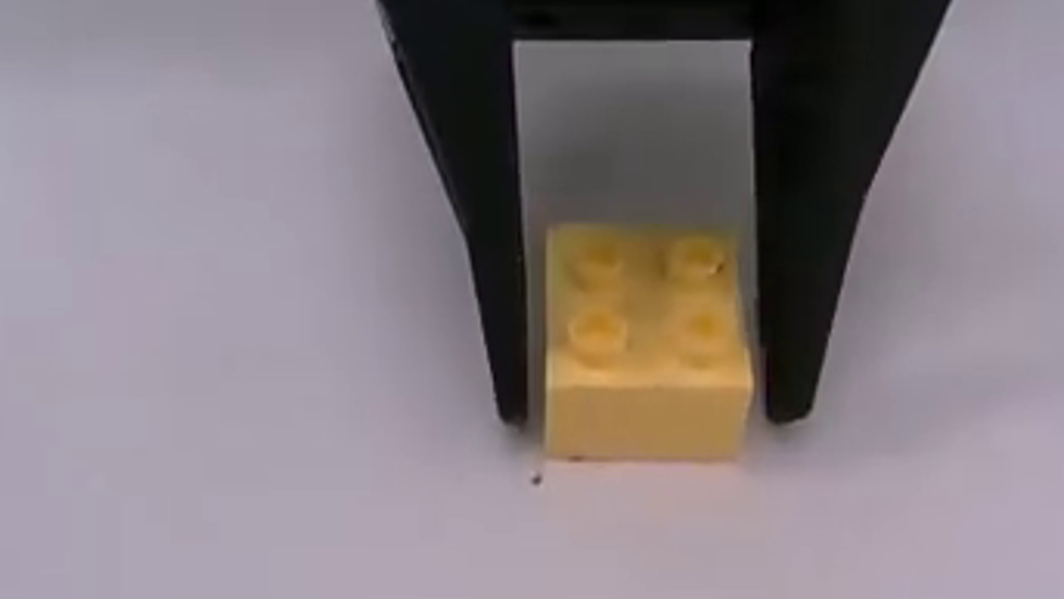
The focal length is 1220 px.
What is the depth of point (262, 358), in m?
0.21
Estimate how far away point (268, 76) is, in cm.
26.2
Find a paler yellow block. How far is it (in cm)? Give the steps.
Position in the image: (646, 321)
Edges: (649, 231), (649, 460)
Apparent size = 460 - 231 = 229 px
Physical size ≈ 3.8 cm
Distance = focal length * physical size / apparent size = 1220 * 3.8 / 229 = 20.2 cm
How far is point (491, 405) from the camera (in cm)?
20.7
